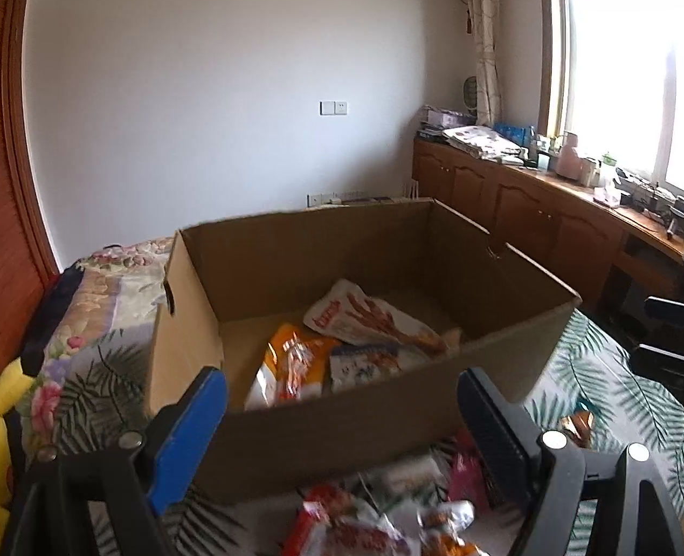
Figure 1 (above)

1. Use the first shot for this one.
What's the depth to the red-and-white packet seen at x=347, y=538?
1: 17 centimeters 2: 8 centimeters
1
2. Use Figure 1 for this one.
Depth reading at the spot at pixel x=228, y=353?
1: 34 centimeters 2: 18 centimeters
1
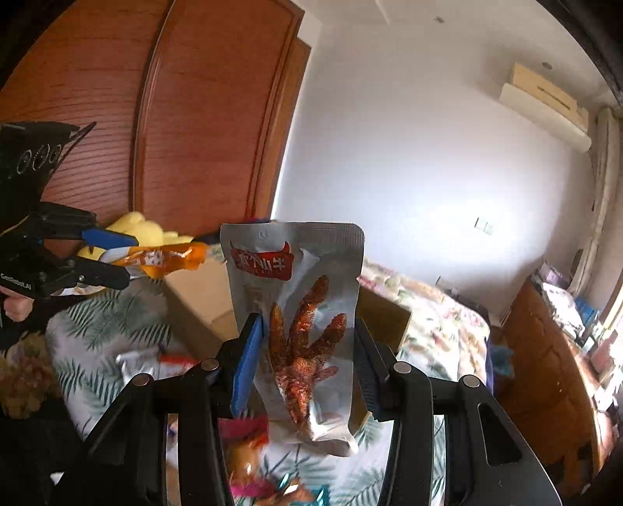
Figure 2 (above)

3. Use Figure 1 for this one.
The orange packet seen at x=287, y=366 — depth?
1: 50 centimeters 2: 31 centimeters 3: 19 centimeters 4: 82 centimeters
2
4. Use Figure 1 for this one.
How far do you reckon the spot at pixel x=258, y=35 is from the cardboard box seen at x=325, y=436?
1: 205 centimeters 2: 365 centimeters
1
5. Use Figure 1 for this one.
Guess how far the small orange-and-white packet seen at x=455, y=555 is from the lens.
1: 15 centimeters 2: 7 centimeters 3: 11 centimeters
1
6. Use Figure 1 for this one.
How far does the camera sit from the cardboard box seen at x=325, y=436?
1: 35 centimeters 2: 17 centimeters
2
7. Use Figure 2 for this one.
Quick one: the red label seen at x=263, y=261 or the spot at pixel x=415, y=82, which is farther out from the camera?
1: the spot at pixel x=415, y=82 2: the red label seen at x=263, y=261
1
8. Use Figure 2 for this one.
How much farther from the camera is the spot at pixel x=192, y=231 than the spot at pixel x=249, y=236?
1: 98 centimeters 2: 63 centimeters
1
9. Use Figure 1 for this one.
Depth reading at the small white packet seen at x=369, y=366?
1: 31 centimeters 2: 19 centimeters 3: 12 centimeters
1
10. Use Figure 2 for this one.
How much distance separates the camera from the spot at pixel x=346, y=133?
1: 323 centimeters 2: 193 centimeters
2
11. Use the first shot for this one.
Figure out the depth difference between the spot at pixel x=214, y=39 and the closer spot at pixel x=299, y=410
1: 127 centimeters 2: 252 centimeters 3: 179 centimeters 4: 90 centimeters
1
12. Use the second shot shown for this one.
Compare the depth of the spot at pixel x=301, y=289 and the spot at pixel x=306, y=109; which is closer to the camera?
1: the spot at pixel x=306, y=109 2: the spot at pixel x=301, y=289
2
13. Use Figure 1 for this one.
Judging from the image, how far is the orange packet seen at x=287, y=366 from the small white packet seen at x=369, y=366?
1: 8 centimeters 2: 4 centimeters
1
